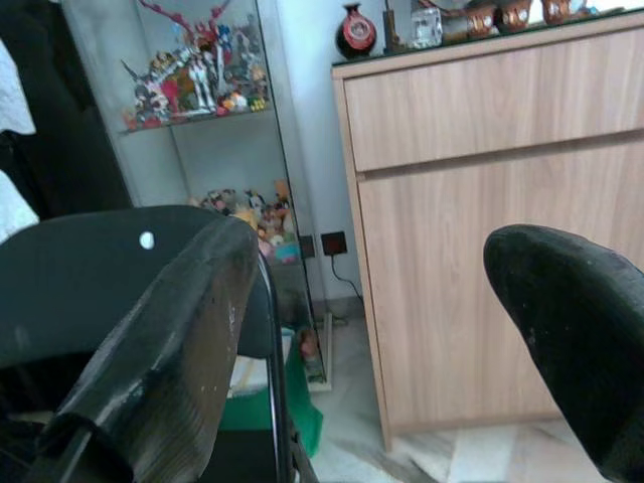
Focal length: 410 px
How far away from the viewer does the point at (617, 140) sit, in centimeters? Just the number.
66.0

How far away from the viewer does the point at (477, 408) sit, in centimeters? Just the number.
90.9

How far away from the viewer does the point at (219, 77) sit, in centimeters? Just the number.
95.1

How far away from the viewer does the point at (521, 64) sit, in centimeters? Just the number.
61.5

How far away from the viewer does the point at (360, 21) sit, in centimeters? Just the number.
101.3

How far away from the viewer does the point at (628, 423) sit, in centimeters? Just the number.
6.2

